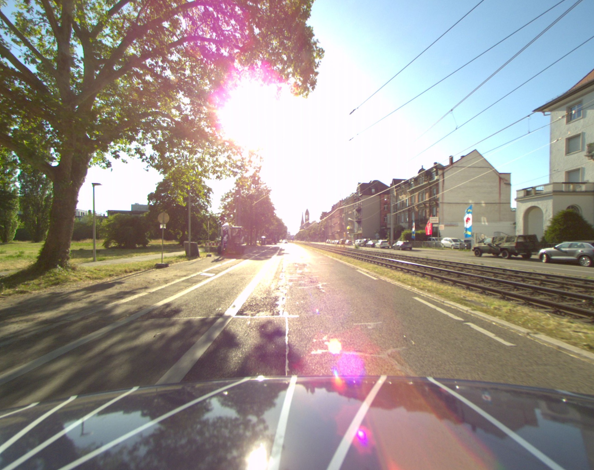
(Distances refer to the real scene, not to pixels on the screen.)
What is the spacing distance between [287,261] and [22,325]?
1504 cm

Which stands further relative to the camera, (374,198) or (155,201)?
(374,198)

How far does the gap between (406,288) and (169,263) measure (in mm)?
13496

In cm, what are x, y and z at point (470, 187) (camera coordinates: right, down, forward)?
(3265, -883, 5028)

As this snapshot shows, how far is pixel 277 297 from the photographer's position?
7.66 metres

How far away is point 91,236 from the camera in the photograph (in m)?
15.3

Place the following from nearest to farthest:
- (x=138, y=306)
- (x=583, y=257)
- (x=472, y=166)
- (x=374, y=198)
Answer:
(x=138, y=306), (x=583, y=257), (x=472, y=166), (x=374, y=198)

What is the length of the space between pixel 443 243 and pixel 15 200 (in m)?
73.2

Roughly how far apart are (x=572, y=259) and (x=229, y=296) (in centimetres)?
2142

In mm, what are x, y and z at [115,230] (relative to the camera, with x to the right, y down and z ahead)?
(-23620, -528, 34154)

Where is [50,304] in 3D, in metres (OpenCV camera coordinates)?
(-6.24, 1.77, 6.56)

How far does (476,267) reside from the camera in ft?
46.2

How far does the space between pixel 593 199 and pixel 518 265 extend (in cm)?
1820

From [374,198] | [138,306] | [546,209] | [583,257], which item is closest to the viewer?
[138,306]

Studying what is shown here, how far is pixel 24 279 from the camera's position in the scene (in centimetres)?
819

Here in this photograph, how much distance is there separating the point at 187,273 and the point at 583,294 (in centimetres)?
1451

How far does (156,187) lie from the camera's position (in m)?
51.3

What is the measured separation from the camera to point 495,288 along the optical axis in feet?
28.5

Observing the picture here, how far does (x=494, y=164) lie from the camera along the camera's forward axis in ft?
166

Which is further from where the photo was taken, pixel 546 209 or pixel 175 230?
pixel 175 230

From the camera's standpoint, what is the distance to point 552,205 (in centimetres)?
2507

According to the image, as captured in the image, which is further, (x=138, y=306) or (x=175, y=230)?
(x=175, y=230)

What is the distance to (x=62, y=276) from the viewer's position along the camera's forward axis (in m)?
8.79
